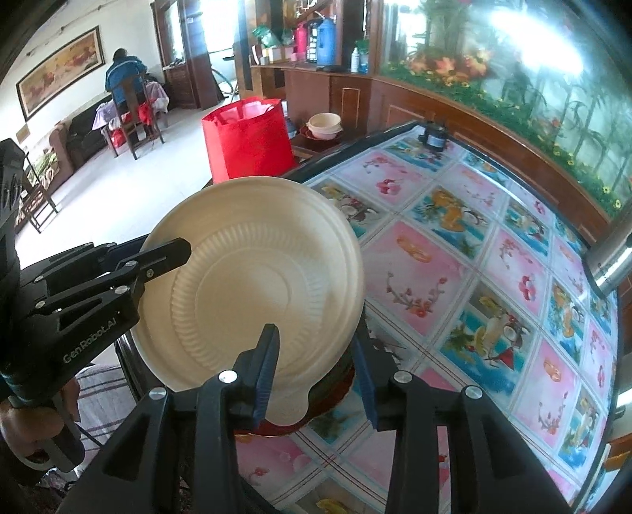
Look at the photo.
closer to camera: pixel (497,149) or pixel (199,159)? Pixel (497,149) is the nearer one.
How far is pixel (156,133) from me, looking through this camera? The camera is 2.1 m from pixel (156,133).
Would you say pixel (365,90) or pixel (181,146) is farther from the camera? The farther one is pixel (181,146).
